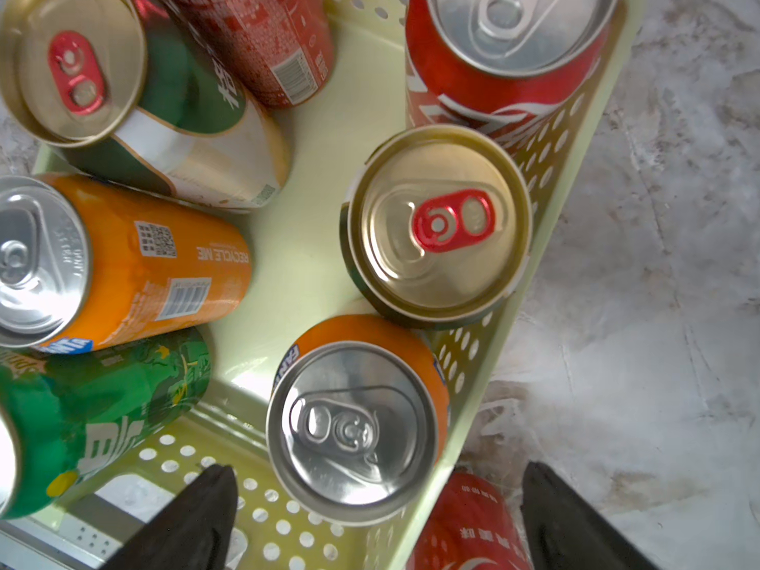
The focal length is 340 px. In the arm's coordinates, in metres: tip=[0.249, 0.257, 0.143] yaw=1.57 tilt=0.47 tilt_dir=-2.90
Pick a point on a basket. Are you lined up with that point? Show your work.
Basket: at (306, 553)
Spot straight below the gripper: (386, 456)
Gap right in the picture ~ -0.050 m
Gap up in the picture ~ -0.086 m
Picture right, in the arm's axes = (cos(yaw), sin(yaw)) = (cos(1.57), sin(1.57)) = (0.001, 1.000)
Picture up, in the arm's axes = (-sin(yaw), cos(yaw)) = (-1.000, 0.001)
Move = gap right * picture right + gap up * picture up = -0.050 * (0.001, 1.000) + (-0.086) * (-1.000, 0.001) = (0.086, -0.050) m
New position = tip + move = (0.249, 0.257) + (0.086, -0.050) = (0.335, 0.207) m
Distance to move = sqrt(0.086**2 + (-0.050)**2) = 0.099 m
Lined up (within 0.02 m)? 0.099 >= 0.02, so no
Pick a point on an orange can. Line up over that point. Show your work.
Orange can: at (81, 264)
Spot straight below the gripper: (386, 456)
Gap right in the picture ~ -0.102 m
Gap up in the picture ~ 0.056 m
Picture right, in the arm's axes = (cos(yaw), sin(yaw)) = (cos(1.57), sin(1.57)) = (0.001, 1.000)
Picture up, in the arm's axes = (-sin(yaw), cos(yaw)) = (-1.000, 0.001)
Move = gap right * picture right + gap up * picture up = -0.102 * (0.001, 1.000) + 0.056 * (-1.000, 0.001) = (-0.056, -0.102) m
New position = tip + move = (0.249, 0.257) + (-0.056, -0.102) = (0.193, 0.155) m
Distance to move = sqrt((-0.056)**2 + (-0.102)**2) = 0.116 m
Lined up before the move (within 0.02 m)? 0.116 >= 0.02, so no
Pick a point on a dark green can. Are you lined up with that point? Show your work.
Dark green can: at (20, 422)
Spot straight below the gripper: (386, 456)
Gap right in the picture ~ -0.130 m
Gap up in the picture ~ 0.004 m
Picture right, in the arm's axes = (cos(yaw), sin(yaw)) = (cos(1.57), sin(1.57)) = (0.001, 1.000)
Picture up, in the arm's axes = (-sin(yaw), cos(yaw)) = (-1.000, 0.001)
Move = gap right * picture right + gap up * picture up = -0.130 * (0.001, 1.000) + 0.004 * (-1.000, 0.001) = (-0.004, -0.130) m
New position = tip + move = (0.249, 0.257) + (-0.004, -0.130) = (0.245, 0.127) m
Distance to move = sqrt((-0.004)**2 + (-0.130)**2) = 0.130 m
Lined up (within 0.02 m)? 0.130 >= 0.02, so no
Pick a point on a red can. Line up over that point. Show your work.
Red can: at (261, 22)
Spot straight below the gripper: (386, 456)
Gap right in the picture ~ -0.057 m
Gap up in the picture ~ 0.153 m
Picture right, in the arm's axes = (cos(yaw), sin(yaw)) = (cos(1.57), sin(1.57)) = (0.001, 1.000)
Picture up, in the arm's axes = (-sin(yaw), cos(yaw)) = (-1.000, 0.001)
Move = gap right * picture right + gap up * picture up = -0.057 * (0.001, 1.000) + 0.153 * (-1.000, 0.001) = (-0.153, -0.057) m
New position = tip + move = (0.249, 0.257) + (-0.153, -0.057) = (0.096, 0.200) m
Distance to move = sqrt((-0.153)**2 + (-0.057)**2) = 0.163 m
Lined up before the move (within 0.02 m)? 0.163 >= 0.02, so no
